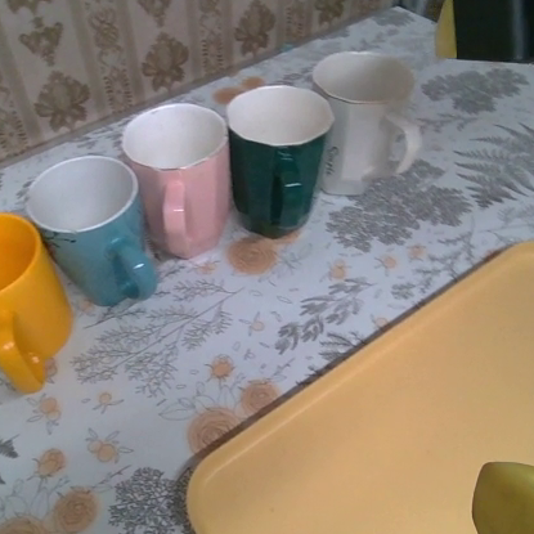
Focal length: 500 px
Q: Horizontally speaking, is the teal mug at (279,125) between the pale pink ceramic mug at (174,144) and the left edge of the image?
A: no
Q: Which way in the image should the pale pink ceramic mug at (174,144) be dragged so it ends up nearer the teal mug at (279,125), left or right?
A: right
